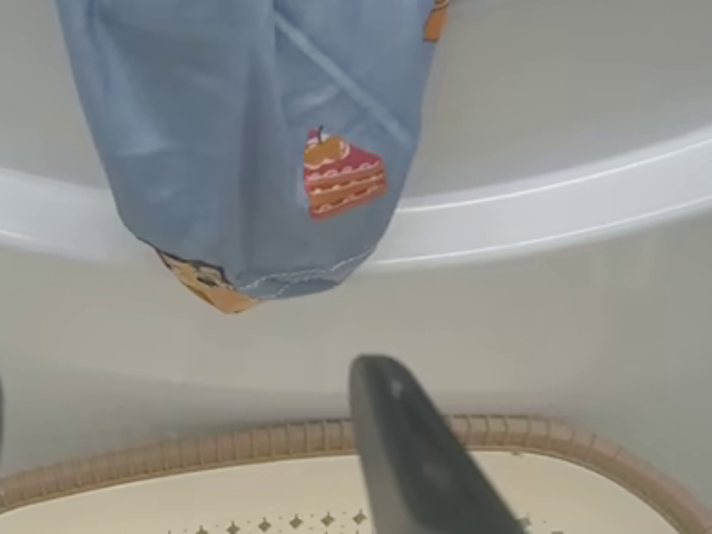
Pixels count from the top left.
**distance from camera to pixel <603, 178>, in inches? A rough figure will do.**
10 in.

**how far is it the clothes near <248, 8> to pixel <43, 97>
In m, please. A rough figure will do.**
0.07 m.

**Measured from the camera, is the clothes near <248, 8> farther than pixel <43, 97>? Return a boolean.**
False

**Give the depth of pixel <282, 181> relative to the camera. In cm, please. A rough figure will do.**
21 cm.

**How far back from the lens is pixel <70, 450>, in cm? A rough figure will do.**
32 cm.

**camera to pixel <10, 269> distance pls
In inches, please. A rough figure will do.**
10 in.

